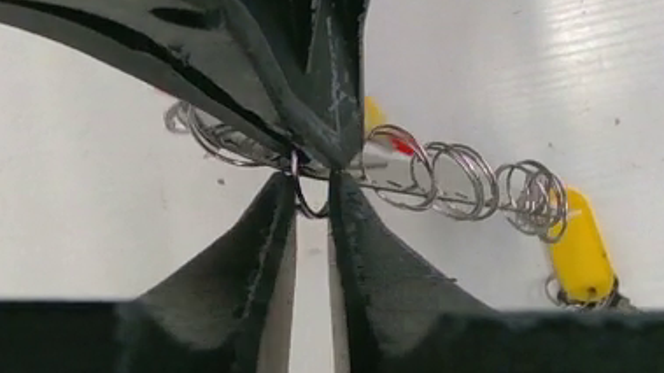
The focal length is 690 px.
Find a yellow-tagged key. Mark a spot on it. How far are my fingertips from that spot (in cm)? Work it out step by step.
Where the fingertips would meet: pixel (316, 186), depth ~ 14.9 cm
Yellow-tagged key: pixel (579, 254), depth ~ 29.3 cm
Forward = object depth - fingertip depth = 29.3 - 14.9 = 14.4 cm
Right of the fingertips ~ 11.2 cm
Down from the fingertips ~ 4.7 cm
Straight-line distance = sqrt(forward**2 + right**2 + down**2) = sqrt(14.4**2 + 11.2**2 + 4.7**2) = 18.8 cm
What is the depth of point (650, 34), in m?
0.287
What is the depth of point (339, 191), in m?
0.129
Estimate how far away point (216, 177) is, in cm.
35.7
